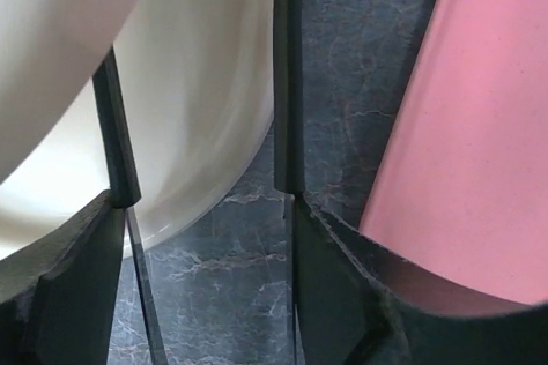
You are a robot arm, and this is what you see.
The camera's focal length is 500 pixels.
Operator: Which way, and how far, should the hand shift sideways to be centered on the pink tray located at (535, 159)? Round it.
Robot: That's 4 in to the right.
